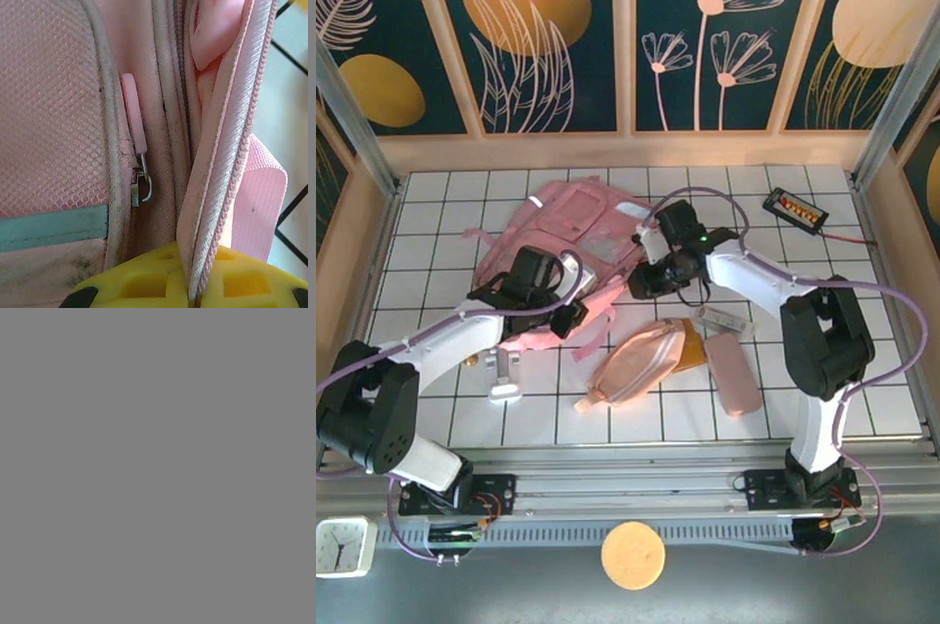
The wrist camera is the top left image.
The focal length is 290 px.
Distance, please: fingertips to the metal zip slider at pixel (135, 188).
1.3 in
